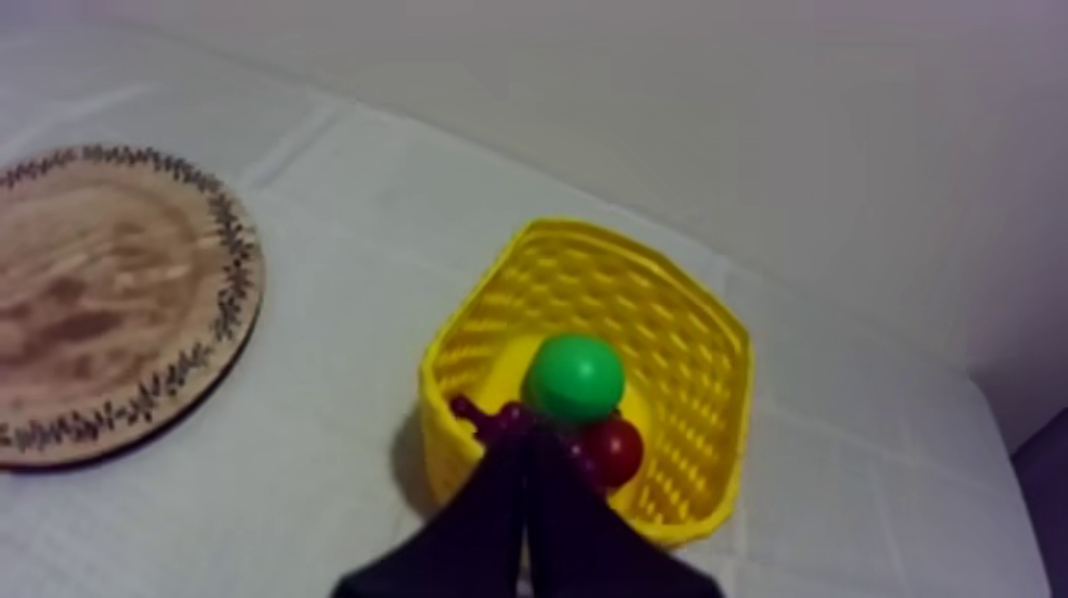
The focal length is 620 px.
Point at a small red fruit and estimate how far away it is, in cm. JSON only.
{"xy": [614, 446], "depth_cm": 38.5}
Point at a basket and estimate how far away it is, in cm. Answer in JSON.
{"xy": [576, 280], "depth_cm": 44.2}
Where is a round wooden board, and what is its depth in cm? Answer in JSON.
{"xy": [131, 258], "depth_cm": 37.5}
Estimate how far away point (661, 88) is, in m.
0.583
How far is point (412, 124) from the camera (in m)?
0.628
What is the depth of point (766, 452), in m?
0.484
